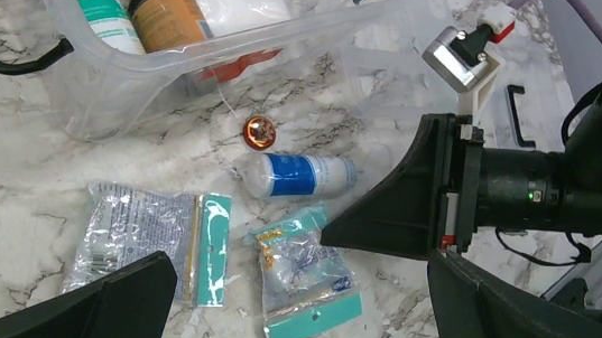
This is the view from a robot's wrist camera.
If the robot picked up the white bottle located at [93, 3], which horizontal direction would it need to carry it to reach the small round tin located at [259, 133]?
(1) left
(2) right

2

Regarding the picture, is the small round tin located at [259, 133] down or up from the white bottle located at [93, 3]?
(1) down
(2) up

1

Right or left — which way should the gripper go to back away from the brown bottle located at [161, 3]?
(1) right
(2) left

1

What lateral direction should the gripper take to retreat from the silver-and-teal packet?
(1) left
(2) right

2

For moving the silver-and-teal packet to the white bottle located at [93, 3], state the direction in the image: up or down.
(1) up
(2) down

1

